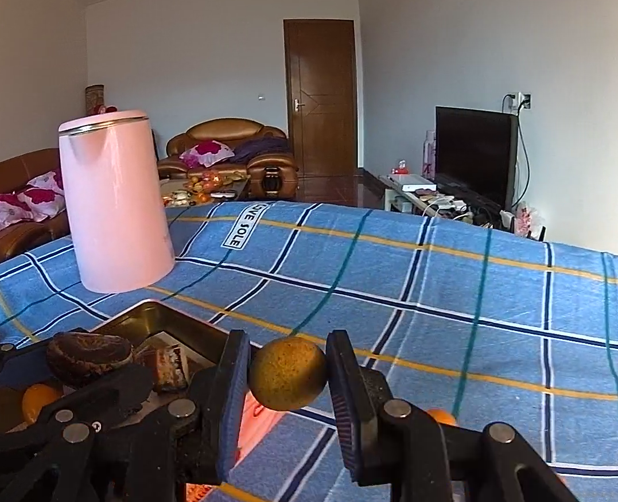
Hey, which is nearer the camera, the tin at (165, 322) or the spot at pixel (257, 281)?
tin at (165, 322)
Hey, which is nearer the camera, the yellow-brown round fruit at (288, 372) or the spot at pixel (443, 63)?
yellow-brown round fruit at (288, 372)
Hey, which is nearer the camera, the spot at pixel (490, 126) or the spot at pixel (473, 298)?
spot at pixel (473, 298)
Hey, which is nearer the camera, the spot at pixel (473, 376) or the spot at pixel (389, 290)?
spot at pixel (473, 376)
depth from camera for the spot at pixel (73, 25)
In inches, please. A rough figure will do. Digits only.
117
